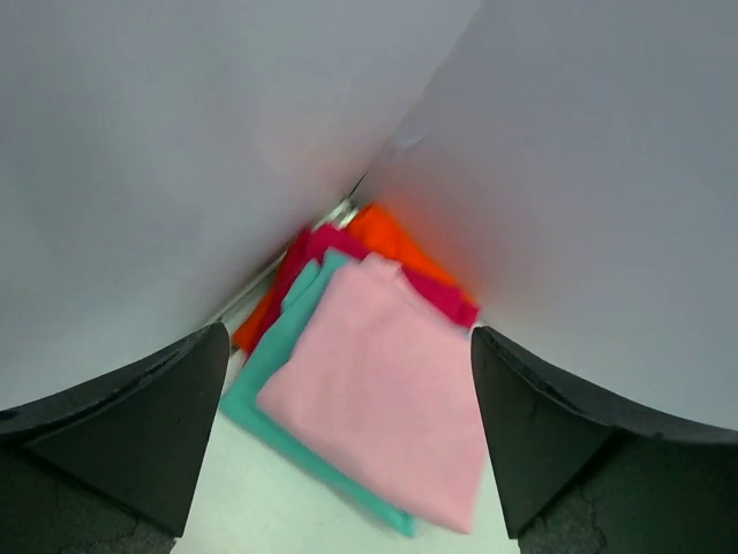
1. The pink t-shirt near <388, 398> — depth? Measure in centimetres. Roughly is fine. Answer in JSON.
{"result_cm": 37}
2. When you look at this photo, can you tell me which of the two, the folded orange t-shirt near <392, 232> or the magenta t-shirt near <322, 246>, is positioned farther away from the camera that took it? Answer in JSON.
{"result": "folded orange t-shirt"}
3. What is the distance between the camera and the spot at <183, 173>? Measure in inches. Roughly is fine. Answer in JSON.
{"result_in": 7}
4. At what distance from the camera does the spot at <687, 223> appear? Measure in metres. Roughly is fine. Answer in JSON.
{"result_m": 0.35}
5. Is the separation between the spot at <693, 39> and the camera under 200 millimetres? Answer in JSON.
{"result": false}
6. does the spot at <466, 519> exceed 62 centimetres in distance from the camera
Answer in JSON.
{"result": false}
